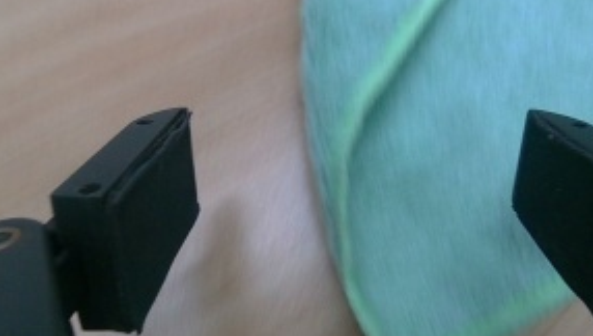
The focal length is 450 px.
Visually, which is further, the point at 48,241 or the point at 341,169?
the point at 341,169

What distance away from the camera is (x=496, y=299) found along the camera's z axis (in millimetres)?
115

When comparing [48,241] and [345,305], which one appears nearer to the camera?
[48,241]

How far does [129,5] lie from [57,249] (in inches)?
4.15

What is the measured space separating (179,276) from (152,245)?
40 mm

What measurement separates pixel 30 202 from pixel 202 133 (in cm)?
4.9

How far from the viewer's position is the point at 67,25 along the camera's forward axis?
0.149 metres

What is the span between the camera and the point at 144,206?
7.9 cm

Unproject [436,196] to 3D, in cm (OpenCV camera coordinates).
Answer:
(3.7, 0.7, 11.8)

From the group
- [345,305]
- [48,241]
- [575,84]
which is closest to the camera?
[48,241]

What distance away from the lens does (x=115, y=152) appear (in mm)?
82

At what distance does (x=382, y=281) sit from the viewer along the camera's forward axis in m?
0.120

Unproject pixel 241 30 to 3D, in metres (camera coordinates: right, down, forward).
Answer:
(-0.018, -0.045, 0.146)

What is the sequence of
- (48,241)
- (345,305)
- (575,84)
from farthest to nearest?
(575,84), (345,305), (48,241)

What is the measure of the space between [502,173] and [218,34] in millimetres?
97

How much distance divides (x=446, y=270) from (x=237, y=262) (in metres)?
0.054

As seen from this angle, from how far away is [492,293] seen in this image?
0.381ft

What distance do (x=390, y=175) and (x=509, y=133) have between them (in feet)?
0.131

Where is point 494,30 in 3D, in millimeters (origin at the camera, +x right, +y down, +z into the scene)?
(70, -48, 151)

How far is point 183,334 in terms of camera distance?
0.376ft

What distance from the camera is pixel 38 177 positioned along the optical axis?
0.131 meters

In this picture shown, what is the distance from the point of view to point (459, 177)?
12.1cm

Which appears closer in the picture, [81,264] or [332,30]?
[81,264]
